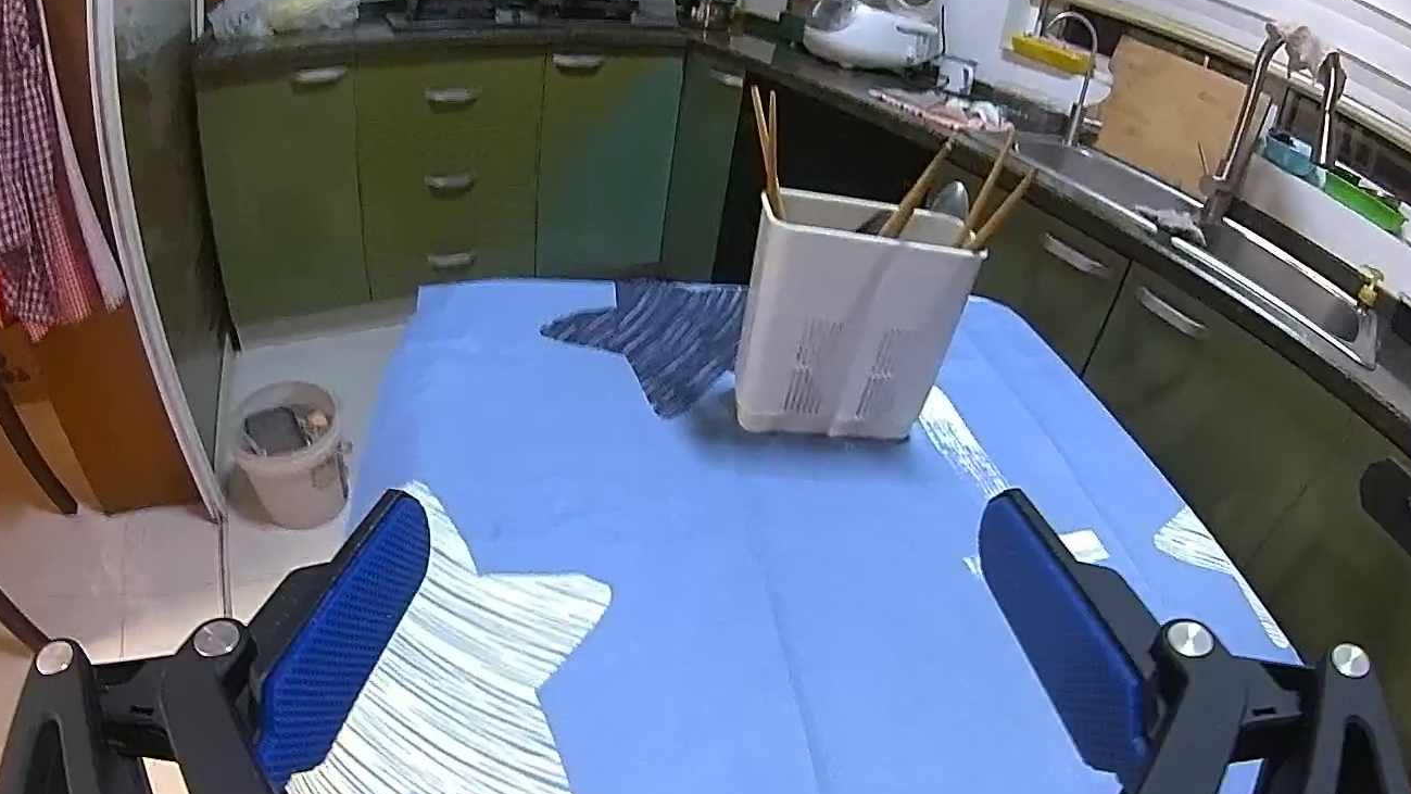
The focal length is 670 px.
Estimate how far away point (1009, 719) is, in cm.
28.0
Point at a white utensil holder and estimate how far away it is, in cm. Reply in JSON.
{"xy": [849, 319], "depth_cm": 42.0}
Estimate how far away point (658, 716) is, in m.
0.274
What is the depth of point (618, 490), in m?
0.402
